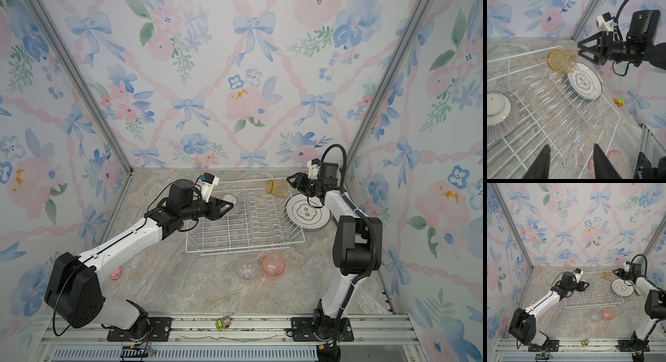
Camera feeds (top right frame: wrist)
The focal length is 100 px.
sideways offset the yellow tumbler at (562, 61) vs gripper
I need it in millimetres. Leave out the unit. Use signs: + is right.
-21

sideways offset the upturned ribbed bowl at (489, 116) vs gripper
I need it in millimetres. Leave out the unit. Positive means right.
-158

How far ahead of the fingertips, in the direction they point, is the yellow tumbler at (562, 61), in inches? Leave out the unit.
8.2

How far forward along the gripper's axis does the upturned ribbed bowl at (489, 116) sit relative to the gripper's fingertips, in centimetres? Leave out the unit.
9.4

